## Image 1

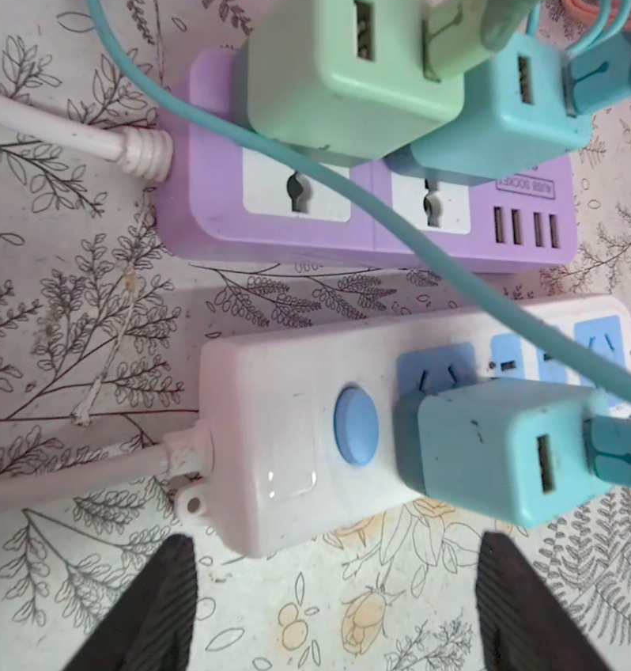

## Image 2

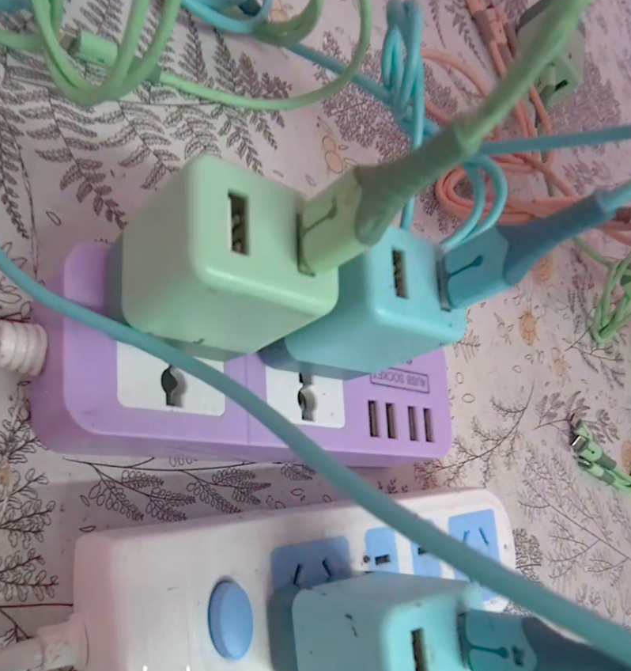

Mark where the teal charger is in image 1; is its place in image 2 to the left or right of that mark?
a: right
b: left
b
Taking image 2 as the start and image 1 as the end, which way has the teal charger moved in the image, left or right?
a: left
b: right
b
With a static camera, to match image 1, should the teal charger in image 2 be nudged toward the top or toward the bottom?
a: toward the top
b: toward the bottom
a
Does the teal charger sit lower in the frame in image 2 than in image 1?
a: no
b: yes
b
